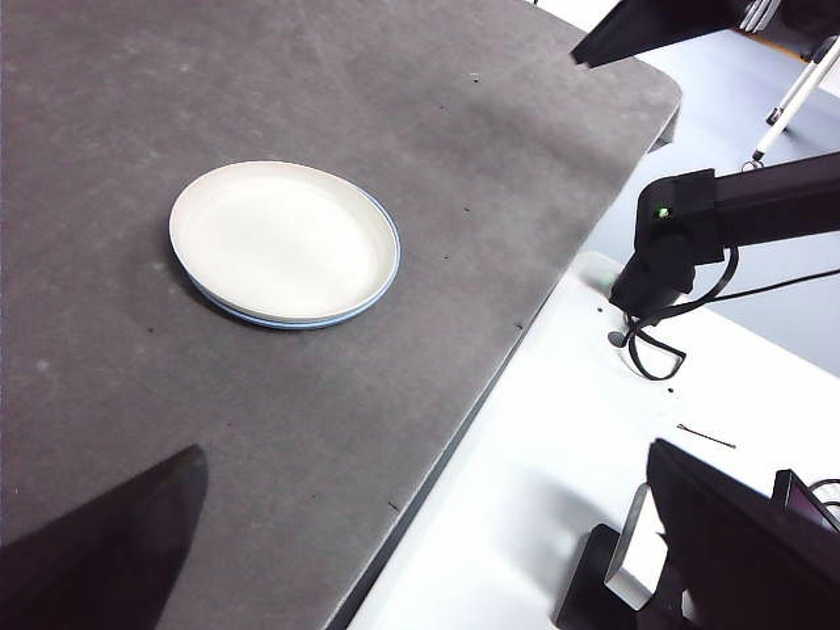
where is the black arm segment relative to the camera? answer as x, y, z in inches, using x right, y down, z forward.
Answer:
(10.1, -3.3, 19.9)
